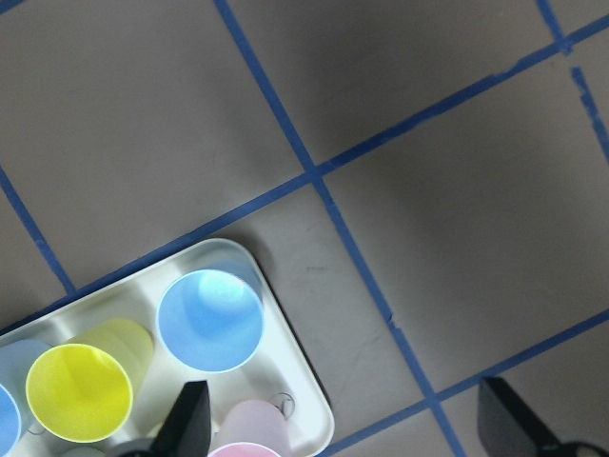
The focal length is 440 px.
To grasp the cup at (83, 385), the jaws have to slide left.
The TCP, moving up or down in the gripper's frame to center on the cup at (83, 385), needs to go 88 mm down.
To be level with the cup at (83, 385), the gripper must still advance 184 mm.
